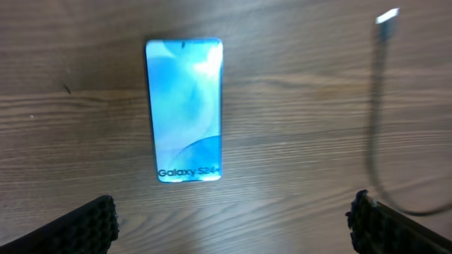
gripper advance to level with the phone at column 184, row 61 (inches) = 6.3
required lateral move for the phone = left
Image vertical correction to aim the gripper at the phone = up
